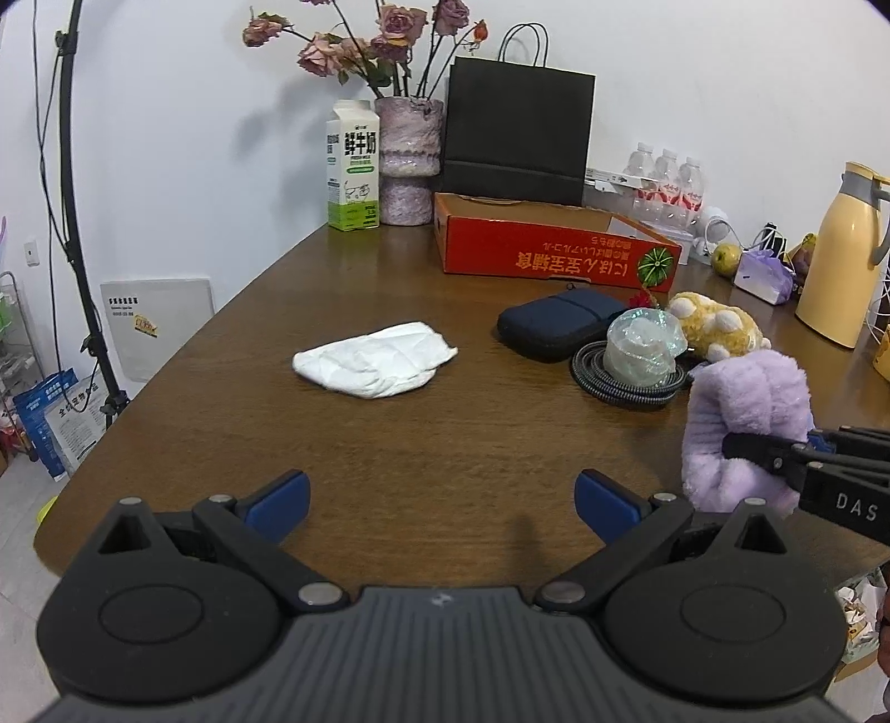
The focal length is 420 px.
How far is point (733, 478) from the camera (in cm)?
16.3
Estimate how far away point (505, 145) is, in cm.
65.0
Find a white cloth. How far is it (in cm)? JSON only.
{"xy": [376, 358], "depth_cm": 29.4}
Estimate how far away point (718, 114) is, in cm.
65.0
